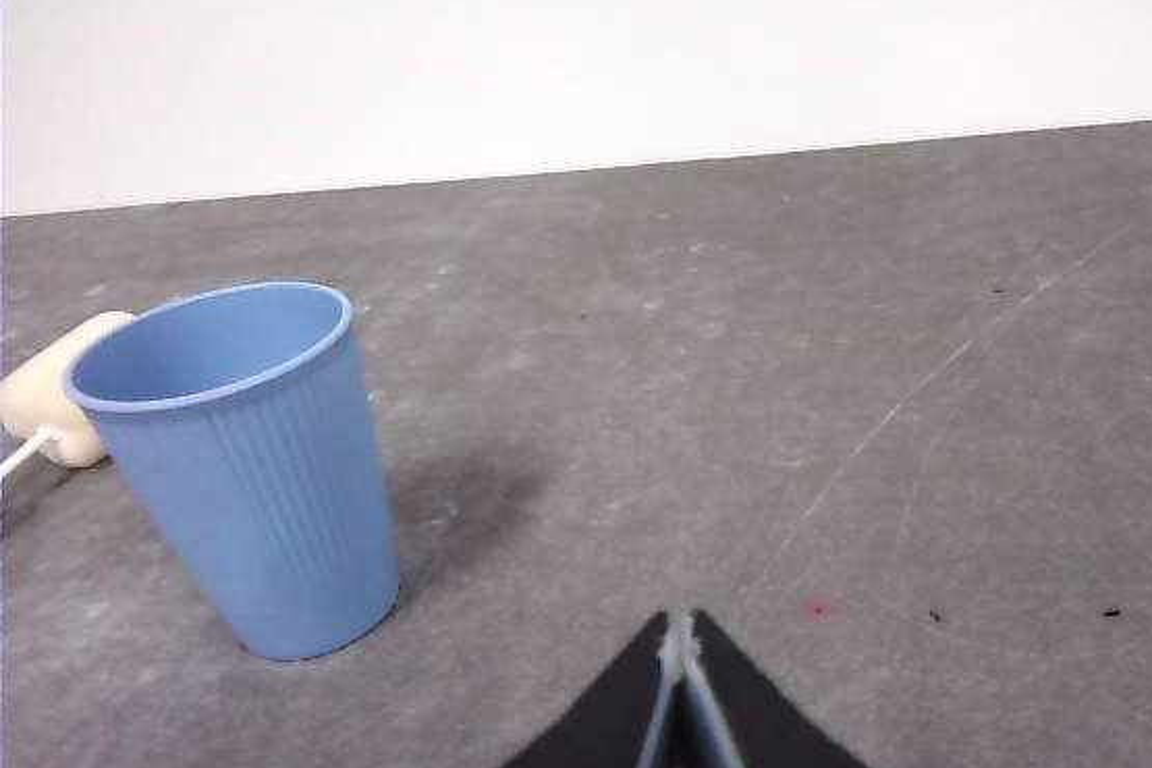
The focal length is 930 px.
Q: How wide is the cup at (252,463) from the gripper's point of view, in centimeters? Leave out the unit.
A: 6.9
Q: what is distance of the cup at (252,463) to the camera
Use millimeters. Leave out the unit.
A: 253
